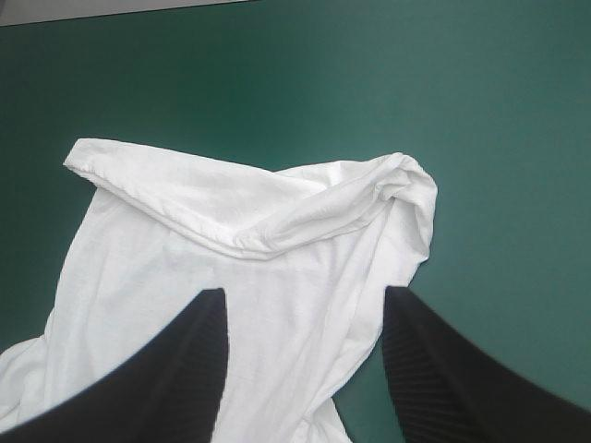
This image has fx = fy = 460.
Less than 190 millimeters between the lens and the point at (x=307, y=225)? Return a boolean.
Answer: false
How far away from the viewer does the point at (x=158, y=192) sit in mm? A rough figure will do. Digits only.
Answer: 496
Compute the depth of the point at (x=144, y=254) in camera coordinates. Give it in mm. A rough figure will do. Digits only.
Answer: 484
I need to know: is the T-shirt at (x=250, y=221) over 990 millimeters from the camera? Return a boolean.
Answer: false
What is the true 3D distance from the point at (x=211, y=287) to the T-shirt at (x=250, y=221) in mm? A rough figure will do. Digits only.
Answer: 77
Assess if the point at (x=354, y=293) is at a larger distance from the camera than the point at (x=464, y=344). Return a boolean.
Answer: true
